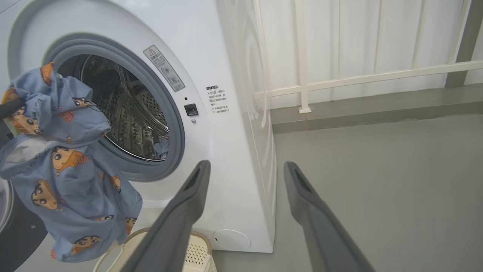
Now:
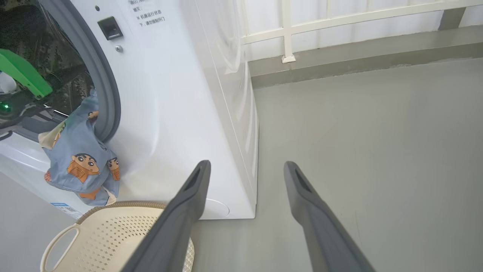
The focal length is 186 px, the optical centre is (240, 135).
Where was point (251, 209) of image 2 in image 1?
[270, 243]
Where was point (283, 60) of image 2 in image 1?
[300, 111]
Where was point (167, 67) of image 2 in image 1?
[224, 135]
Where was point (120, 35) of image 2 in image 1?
[196, 114]
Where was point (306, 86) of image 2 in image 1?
[321, 135]
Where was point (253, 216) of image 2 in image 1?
[271, 250]
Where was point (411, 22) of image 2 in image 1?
[417, 81]
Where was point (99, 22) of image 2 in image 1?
[185, 106]
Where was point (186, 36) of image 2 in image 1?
[239, 120]
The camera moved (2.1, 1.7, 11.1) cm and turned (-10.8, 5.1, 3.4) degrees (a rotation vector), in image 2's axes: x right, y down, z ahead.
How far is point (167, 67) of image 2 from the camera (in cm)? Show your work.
In image 1: (224, 135)
Lens distortion: small
Without the rotation = (224, 135) rotated by (10.8, -5.1, -3.4) degrees = (206, 101)
Shift in x = 206 - 167 = 39 px
Pixels from centre = 206 - 240 = -34 px
Depth = (focal length * move right - pixels from centre * move ahead) / shift = (186 * 2.1 - (-34) * 11.1) / 39 = (390.6 - (-377.4)) / 39 = 768 / 39 = 19.7 cm
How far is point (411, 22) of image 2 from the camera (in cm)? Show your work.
In image 1: (417, 81)
Lens distortion: too large to triangulate
Depth by eye: about 79.1 cm
